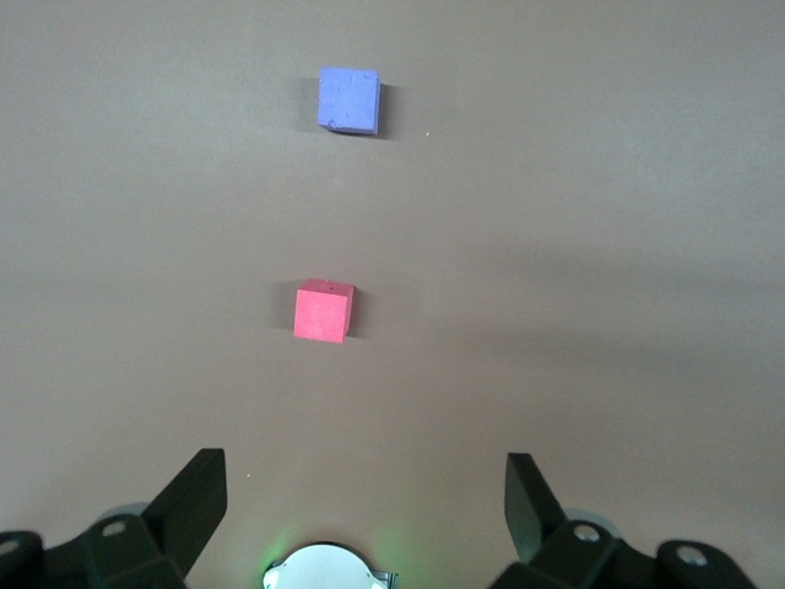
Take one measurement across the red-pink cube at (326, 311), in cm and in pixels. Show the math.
Real size ≈ 6.8 cm
Opposite edges: (294, 306), (351, 315)
Apparent size = √((351 − 294)² + (315 − 306)²) = 58 px
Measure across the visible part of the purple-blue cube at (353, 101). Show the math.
Real size ≈ 6.5 cm
Opposite edges: (318, 100), (379, 102)
Apparent size = √((379 − 318)² + (102 − 100)²) = 61 px
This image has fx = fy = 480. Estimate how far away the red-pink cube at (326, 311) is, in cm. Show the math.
Depth = focal length × real size / apparent size = 480 × 6.8 / 58 = 56.3 cm
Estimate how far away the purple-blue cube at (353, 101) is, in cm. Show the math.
Depth = focal length × real size / apparent size = 480 × 6.5 / 61 = 51.1 cm
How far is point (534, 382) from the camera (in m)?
0.637
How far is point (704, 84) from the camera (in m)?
0.541
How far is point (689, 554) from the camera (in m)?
0.096
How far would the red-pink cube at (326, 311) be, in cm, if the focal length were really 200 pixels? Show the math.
Depth = focal length × real size / apparent size = 200 × 6.8 / 58 = 23.4 cm
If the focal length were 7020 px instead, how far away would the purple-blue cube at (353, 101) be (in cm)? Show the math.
Depth = focal length × real size / apparent size = 7020 × 6.5 / 61 = 748.0 cm
